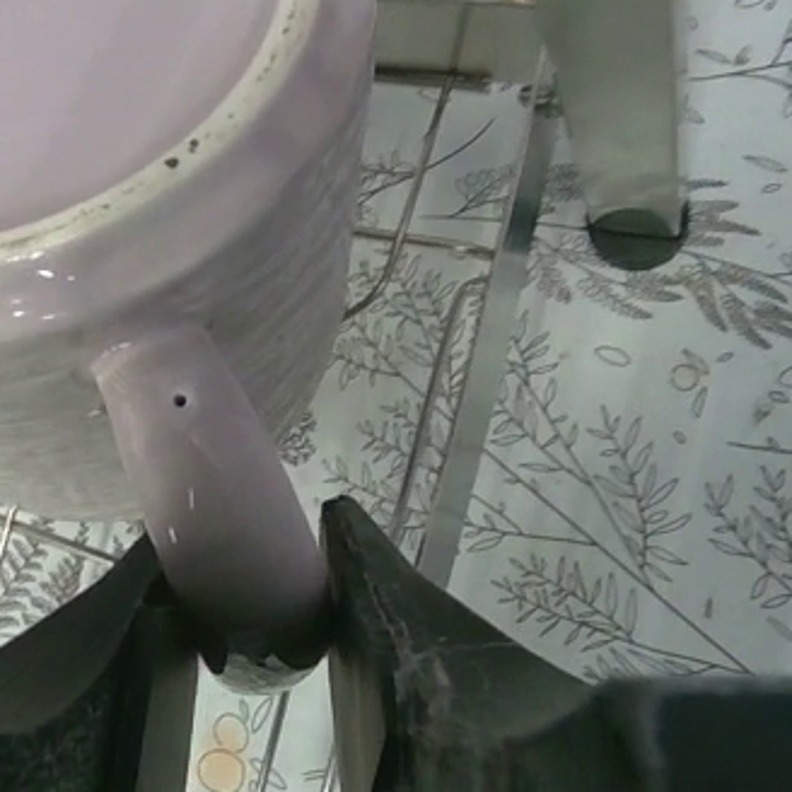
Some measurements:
Input: Suppose someone pokes the handle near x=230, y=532 so it slides left in the picture; does it go away from the centre or toward the centre of the frame?
Output: away from the centre
Input: If the centre marker had to be moved to sit on the handle, should the marker go left or right?
Output: left
